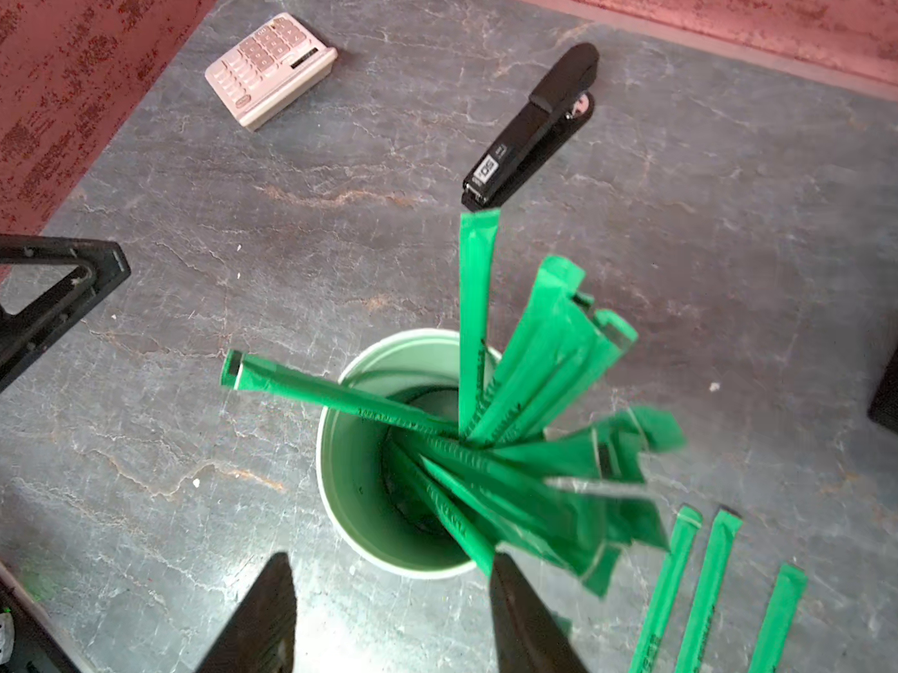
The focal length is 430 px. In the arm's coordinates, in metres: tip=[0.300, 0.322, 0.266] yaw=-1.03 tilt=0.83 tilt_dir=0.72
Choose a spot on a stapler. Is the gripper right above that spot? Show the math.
Stapler: at (533, 124)
Where the gripper would land: (462, 527)
Offset right in the image ≈ 0.075 m
Offset up in the image ≈ 0.294 m
Image right, in the arm's axes = (cos(yaw), sin(yaw)) = (cos(-1.03), sin(-1.03)) = (0.515, -0.857)
Image up, in the arm's axes = (-sin(yaw), cos(yaw)) = (0.857, 0.515)
Move = offset right × image right + offset up × image up = 0.075 × (0.515, -0.857) + 0.294 × (0.857, 0.515) = (0.291, 0.087) m
Goal = tip + move = (0.300, 0.322) + (0.291, 0.087) = (0.591, 0.409) m
Length of the move = √(0.291² + 0.087²) = 0.304 m
Lined up (within 0.02 m)? 0.304 ≥ 0.02, so no
